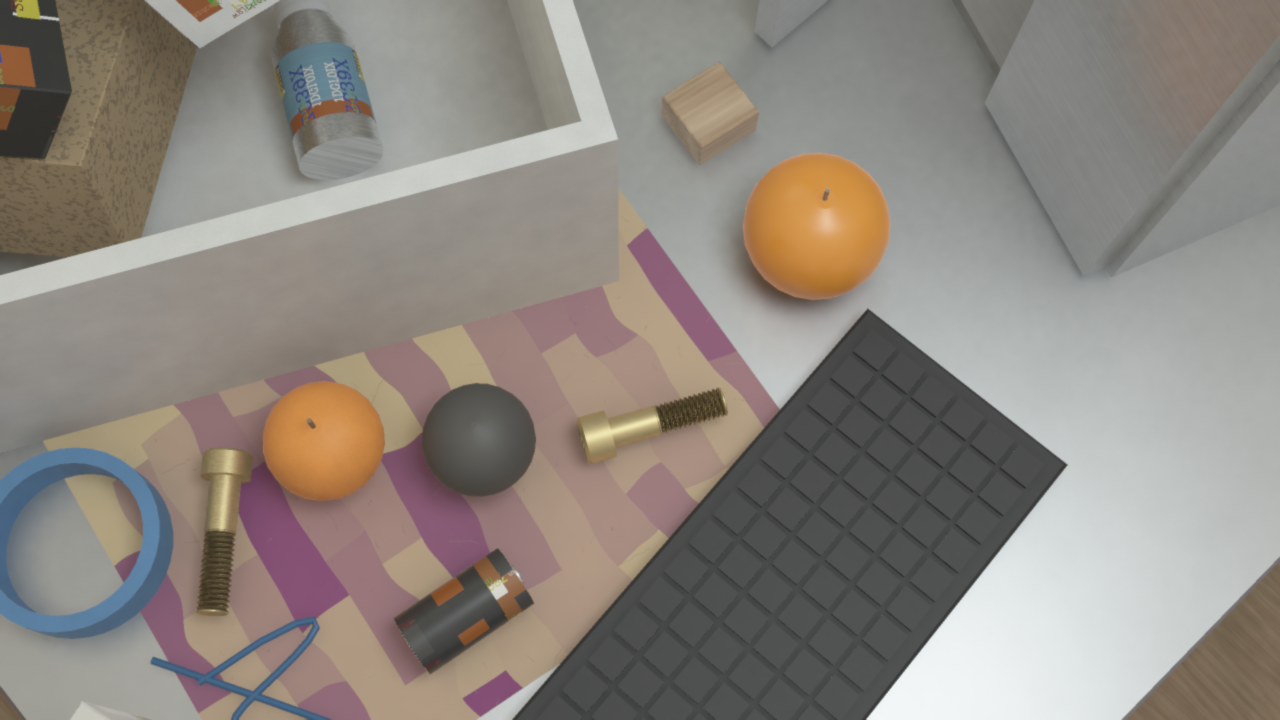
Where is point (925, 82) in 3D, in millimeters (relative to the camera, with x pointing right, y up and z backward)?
(161, 157, -844)

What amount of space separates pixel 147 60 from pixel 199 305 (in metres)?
0.151

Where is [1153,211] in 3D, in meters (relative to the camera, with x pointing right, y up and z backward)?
(0.253, 0.073, -0.737)

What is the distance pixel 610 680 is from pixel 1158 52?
38.3cm

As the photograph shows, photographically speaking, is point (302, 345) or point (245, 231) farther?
point (302, 345)

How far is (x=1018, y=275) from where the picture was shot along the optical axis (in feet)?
2.653

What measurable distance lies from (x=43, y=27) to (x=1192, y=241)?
58.9 cm

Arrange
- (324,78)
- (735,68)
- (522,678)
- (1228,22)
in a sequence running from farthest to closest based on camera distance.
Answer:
(735,68)
(324,78)
(522,678)
(1228,22)

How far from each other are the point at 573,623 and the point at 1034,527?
0.240 metres

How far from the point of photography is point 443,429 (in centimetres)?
72.4

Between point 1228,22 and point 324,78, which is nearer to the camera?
point 1228,22

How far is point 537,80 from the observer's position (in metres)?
0.805

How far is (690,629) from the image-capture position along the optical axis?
0.731 m

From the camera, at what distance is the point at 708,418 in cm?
76.8

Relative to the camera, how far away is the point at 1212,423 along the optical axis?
784mm

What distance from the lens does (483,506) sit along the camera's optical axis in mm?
766

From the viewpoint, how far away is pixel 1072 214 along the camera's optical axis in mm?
789
